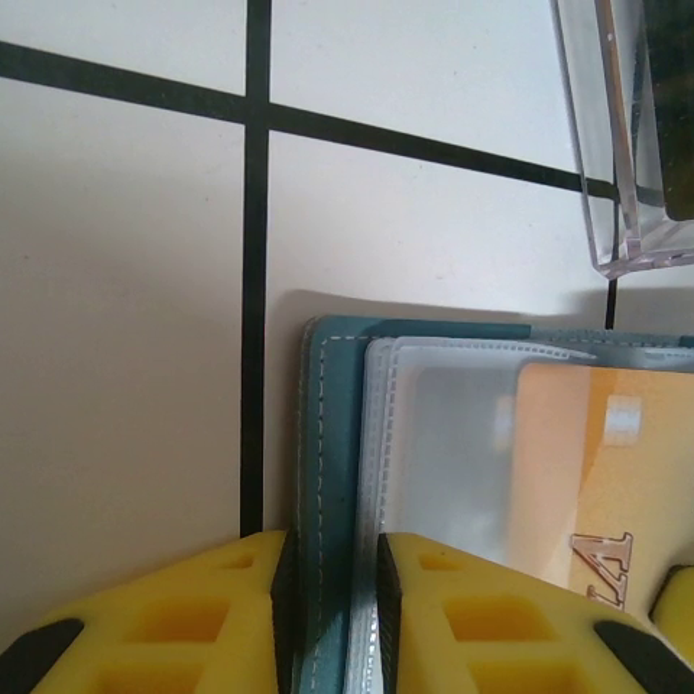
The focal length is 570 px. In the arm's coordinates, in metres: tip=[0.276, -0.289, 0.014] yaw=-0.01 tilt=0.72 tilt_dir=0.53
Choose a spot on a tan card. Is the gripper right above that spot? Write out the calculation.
Tan card: at (623, 451)
Where the gripper would land: (338, 558)
Offset right in the image ≈ 0.066 m
Offset up in the image ≈ 0.010 m
Image right, in the arm's axes = (cos(yaw), sin(yaw)) = (cos(-0.01), sin(-0.01)) = (1.000, -0.010)
Image up, in the arm's axes = (-sin(yaw), cos(yaw)) = (0.010, 1.000)
Move = offset right * image right + offset up * image up = 0.066 * (1.000, -0.010) + 0.010 * (0.010, 1.000) = (0.066, 0.009) m
New position = tip + move = (0.276, -0.289) + (0.066, 0.009) = (0.342, -0.280) m
Distance to move = sqrt(0.066^2 + 0.009^2) = 0.067 m
Lined up (within 0.02 m)? 0.067 >= 0.02, so no
